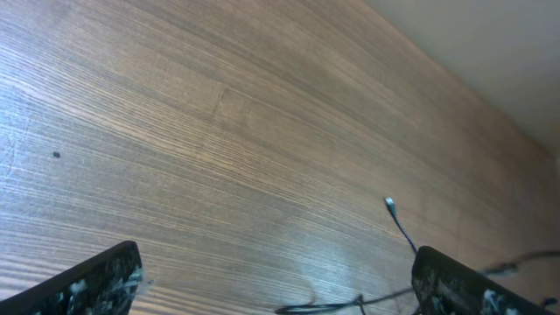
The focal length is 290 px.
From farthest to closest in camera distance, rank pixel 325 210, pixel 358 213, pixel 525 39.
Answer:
pixel 525 39 > pixel 358 213 > pixel 325 210

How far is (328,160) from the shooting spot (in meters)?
0.40

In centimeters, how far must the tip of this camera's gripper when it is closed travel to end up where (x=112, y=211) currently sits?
22.5

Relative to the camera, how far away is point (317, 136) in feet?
1.29

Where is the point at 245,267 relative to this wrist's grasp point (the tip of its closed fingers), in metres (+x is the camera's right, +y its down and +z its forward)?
(-0.037, 0.086, 0.215)

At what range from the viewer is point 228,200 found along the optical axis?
12.41 inches

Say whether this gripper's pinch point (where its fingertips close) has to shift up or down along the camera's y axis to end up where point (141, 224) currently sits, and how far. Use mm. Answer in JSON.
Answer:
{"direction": "down", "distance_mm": 29}

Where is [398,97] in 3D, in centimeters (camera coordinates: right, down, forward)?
(21.0, -10.8, 50.3)

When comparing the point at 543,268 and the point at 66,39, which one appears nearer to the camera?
the point at 66,39

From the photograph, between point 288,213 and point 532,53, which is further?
point 532,53

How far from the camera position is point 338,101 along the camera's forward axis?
0.43m

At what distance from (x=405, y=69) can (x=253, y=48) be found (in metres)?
0.32

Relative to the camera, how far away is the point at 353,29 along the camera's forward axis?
47.7 centimetres

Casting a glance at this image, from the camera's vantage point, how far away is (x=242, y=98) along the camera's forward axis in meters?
0.35

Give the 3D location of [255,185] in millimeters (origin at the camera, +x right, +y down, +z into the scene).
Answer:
(-30, 32, 333)

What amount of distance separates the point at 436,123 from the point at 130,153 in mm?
525

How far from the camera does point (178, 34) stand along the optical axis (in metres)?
0.32

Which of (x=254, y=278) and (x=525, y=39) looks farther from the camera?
(x=525, y=39)

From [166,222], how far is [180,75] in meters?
0.16

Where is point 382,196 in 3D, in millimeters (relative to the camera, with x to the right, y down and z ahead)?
(157, 59, 435)

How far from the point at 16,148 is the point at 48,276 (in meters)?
0.11

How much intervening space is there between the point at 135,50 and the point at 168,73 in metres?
0.04

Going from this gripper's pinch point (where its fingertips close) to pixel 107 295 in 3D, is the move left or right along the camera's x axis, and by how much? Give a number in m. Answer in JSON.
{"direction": "left", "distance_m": 0.047}

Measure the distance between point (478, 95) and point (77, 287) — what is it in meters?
0.80

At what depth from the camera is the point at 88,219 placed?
0.816 feet

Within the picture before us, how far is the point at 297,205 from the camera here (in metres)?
0.36

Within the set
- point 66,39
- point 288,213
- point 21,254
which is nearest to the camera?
point 21,254
